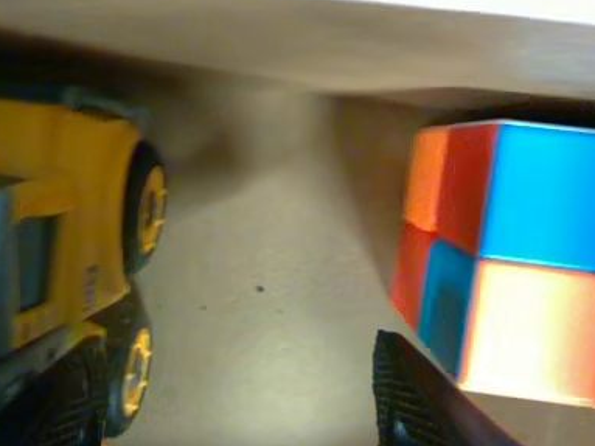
### Under 100 millimetres from my fingertips to the multicoloured cube near (556, 258)? Write 1 for yes and 0 for no.
1

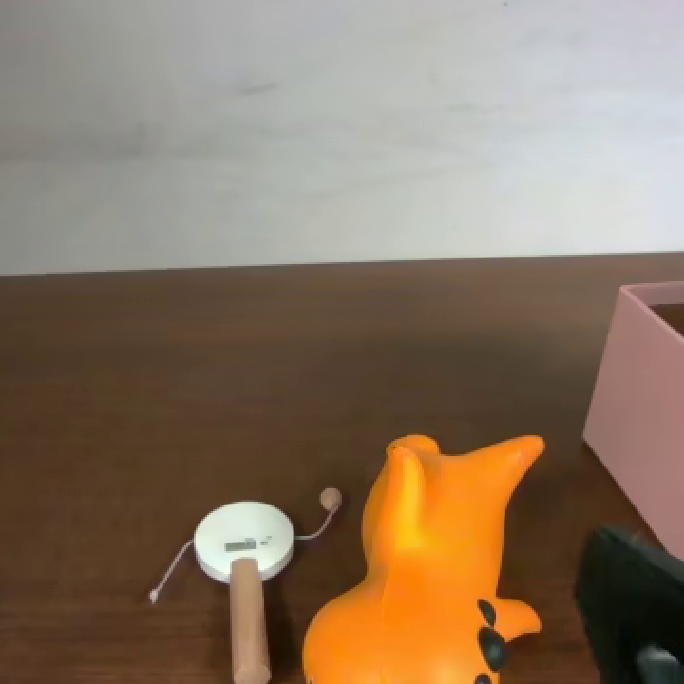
### Under 300 millimetres from my fingertips to the orange toy near (430, 551)? Write 1 for yes and 0 for no.
1

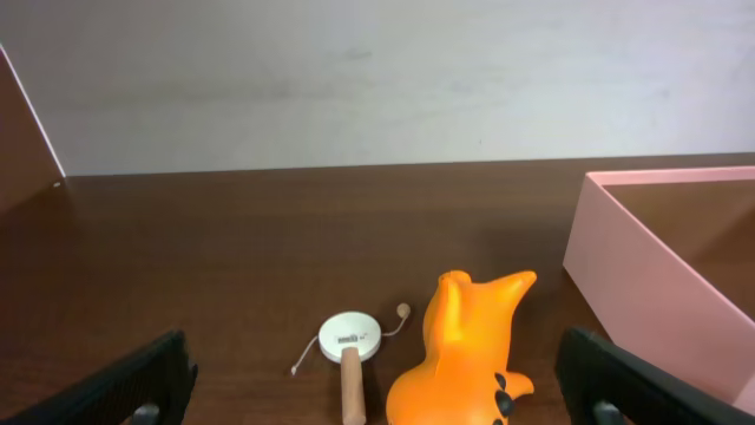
### Under 300 millimetres from my fingertips to the toy animal near (465, 342)? Write 1 for yes and 0 for no.
1

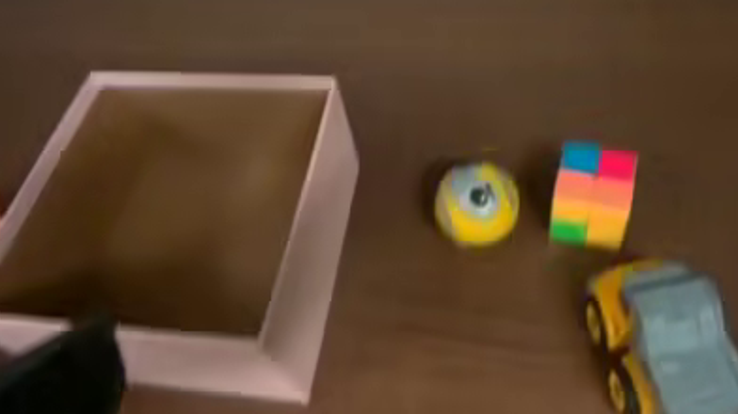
### Under 100 millimetres from my fingertips to the truck near (669, 343)? Write 1 for yes and 0 for no.
0

